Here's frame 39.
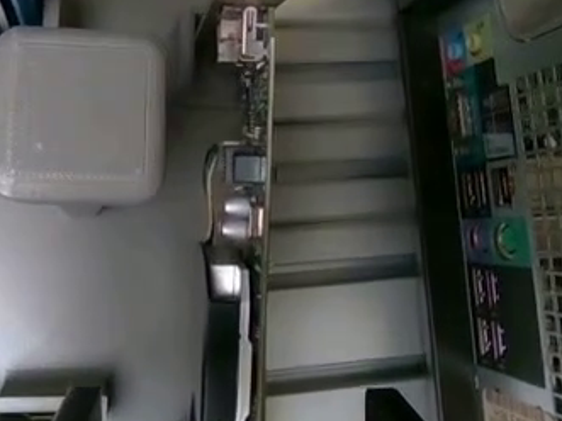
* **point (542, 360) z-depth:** 0.23 metres
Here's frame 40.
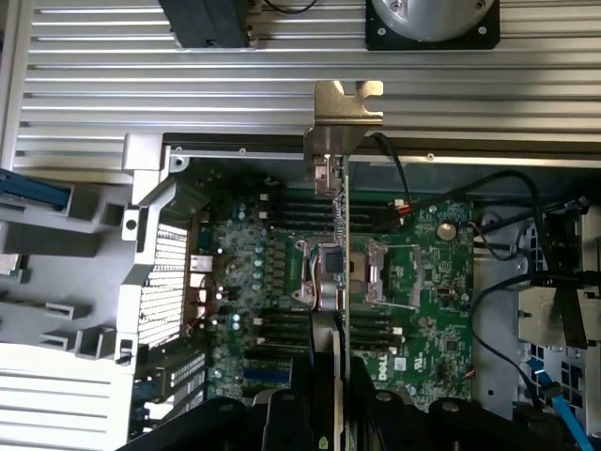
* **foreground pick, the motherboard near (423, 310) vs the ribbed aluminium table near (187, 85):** The motherboard
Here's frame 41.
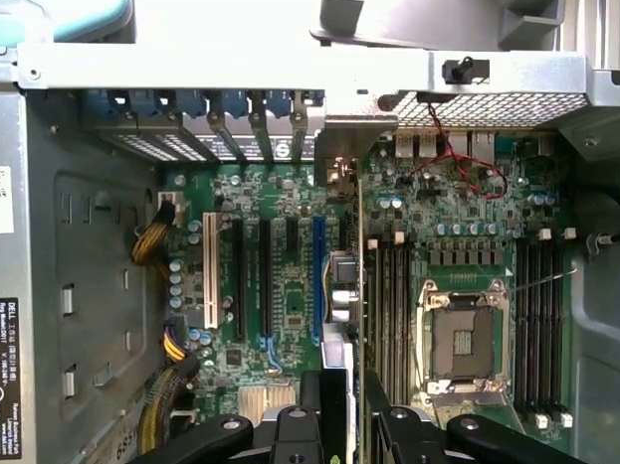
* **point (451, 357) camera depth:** 0.31 metres
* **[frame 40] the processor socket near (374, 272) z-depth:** 0.40 metres
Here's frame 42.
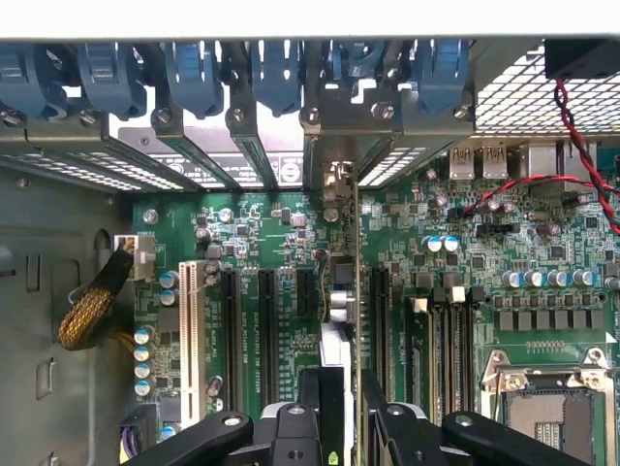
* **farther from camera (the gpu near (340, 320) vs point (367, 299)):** Point (367, 299)
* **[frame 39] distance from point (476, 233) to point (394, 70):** 0.07 metres
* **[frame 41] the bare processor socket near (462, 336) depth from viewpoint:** 0.31 metres
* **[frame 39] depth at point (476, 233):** 0.26 metres
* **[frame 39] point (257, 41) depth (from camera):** 0.17 metres
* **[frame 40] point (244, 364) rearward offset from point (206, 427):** 0.32 metres
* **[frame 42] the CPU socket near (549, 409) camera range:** 0.21 metres
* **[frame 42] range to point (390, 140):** 0.11 metres
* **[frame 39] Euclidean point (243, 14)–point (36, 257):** 0.12 metres
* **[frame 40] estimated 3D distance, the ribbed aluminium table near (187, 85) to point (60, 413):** 0.44 metres
